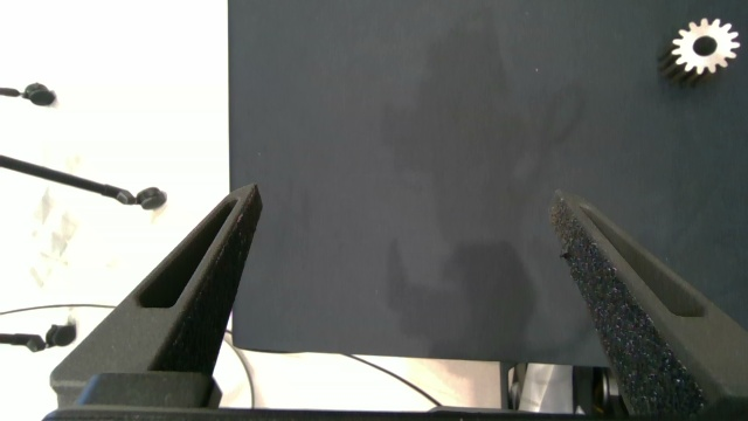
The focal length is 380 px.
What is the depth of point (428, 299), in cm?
35.0
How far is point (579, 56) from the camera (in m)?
0.324
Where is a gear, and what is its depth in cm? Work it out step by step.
Pixel: (699, 52)
Opposite edges: (683, 29), (713, 72)
Size in the image = √((713 - 683)² + (72 - 29)²) = 52 px
Actual size ≈ 3.9 cm
Distance from the camera = focal length · actual size / size in the image = 380 · 3.9 / 52 = 28.5 cm
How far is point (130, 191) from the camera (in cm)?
138.7
